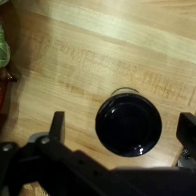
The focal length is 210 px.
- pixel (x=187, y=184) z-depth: 0.088 m.
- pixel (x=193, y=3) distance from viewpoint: 0.267 m.
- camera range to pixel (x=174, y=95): 0.273 m.
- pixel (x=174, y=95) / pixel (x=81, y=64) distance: 0.129 m.
